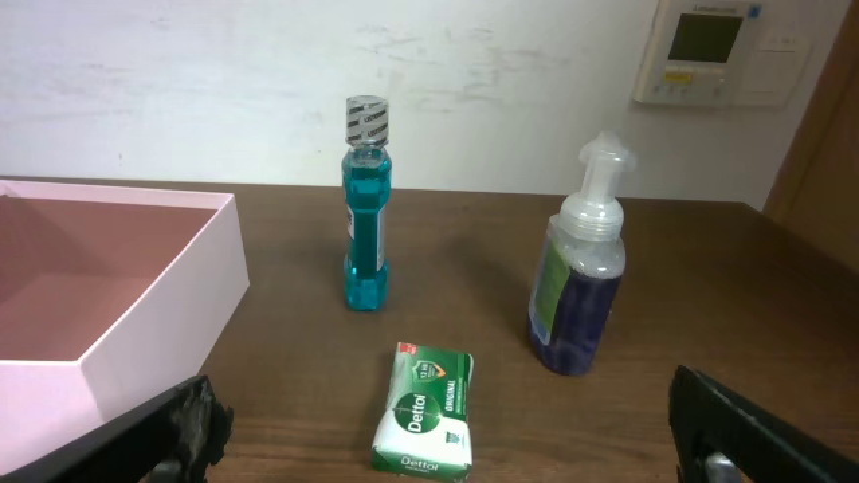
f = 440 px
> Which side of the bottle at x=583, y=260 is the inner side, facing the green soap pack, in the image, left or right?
Left
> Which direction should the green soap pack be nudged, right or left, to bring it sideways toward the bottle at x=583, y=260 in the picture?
Right
